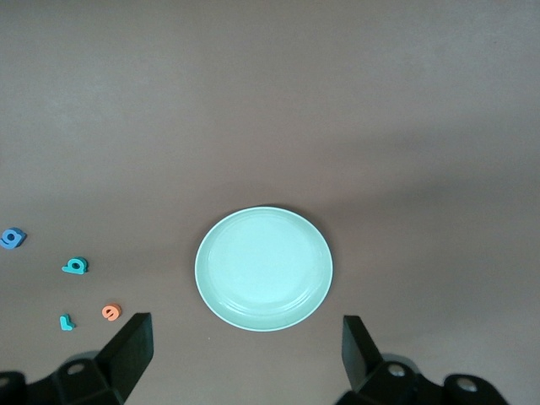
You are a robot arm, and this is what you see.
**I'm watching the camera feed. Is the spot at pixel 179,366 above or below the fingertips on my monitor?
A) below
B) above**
A

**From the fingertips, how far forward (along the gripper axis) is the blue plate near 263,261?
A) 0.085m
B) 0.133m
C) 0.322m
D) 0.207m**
C

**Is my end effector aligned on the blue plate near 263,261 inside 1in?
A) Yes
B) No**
B

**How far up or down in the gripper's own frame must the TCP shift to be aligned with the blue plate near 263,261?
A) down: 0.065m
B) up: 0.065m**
A

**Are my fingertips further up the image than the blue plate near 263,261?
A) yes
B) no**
B

